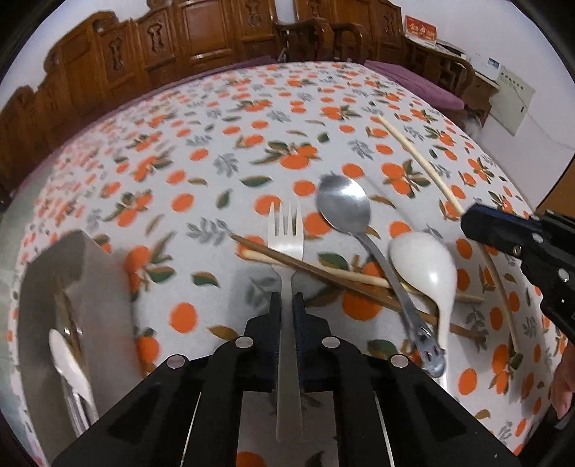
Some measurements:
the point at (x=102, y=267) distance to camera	0.107 m
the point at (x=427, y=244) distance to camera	0.131 m
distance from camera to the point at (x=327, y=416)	0.097 m
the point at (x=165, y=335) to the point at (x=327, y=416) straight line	0.114 m
